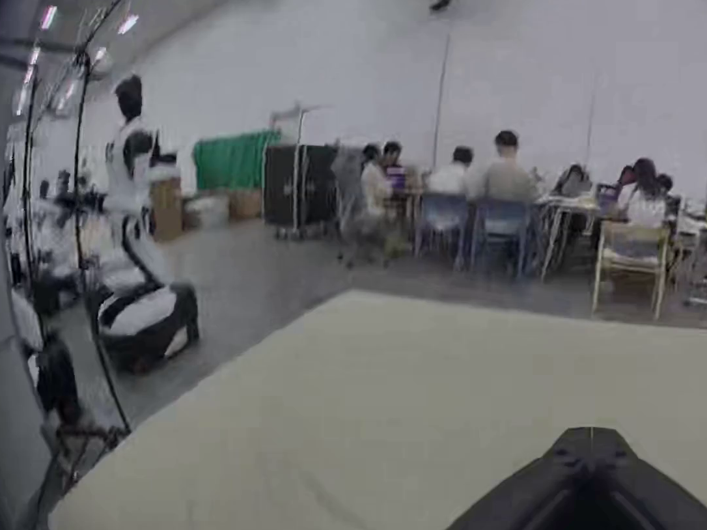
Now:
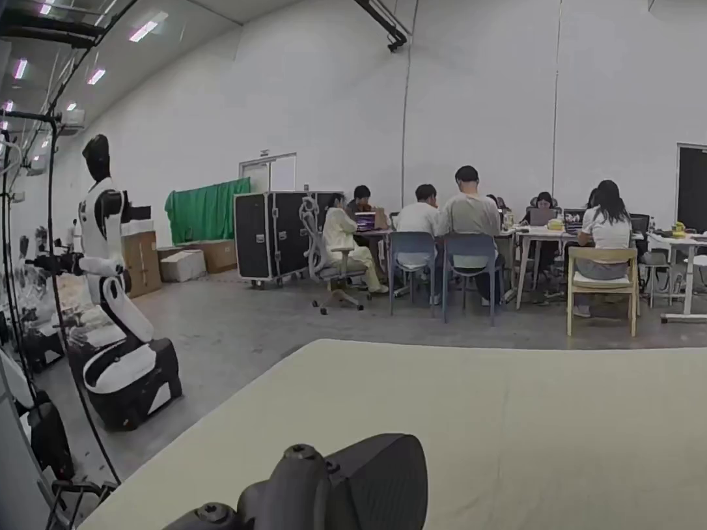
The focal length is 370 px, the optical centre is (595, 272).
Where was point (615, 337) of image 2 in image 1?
[638, 316]
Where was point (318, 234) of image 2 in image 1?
[349, 188]
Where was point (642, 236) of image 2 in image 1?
[674, 218]
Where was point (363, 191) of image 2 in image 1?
[393, 148]
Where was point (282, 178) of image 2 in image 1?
[313, 130]
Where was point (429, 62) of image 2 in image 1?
[471, 27]
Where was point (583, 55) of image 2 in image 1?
[628, 32]
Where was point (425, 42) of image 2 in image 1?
[468, 6]
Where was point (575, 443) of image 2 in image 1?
[614, 412]
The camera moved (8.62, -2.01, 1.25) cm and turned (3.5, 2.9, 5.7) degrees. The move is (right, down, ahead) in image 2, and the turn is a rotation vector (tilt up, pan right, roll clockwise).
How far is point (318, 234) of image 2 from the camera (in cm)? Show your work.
Same point in image 1: (349, 188)
Lens distortion: too large to triangulate
Depth by eye ≈ 295.4 cm
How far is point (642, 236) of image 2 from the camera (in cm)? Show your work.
Same point in image 1: (674, 218)
Lens distortion: small
With the camera's turn undone = (674, 218) rotated by (-3.5, -2.9, -5.7) degrees = (650, 235)
Shift in x = 650 - 642 = 8 px, too small to triangulate
Depth by eye ≈ 366.3 cm
